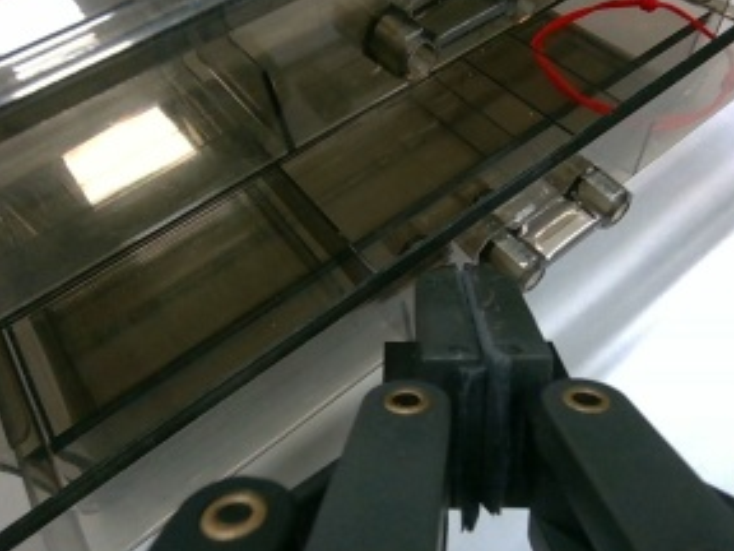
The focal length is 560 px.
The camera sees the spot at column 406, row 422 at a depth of 0.064 metres.
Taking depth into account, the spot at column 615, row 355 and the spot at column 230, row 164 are 0.116 metres apart.
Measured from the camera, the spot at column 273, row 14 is 0.087 metres away.
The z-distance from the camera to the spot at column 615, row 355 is 0.152 metres.
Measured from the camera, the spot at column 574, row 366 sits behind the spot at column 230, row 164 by 0.050 metres.
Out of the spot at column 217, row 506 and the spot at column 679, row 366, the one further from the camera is the spot at column 679, row 366.
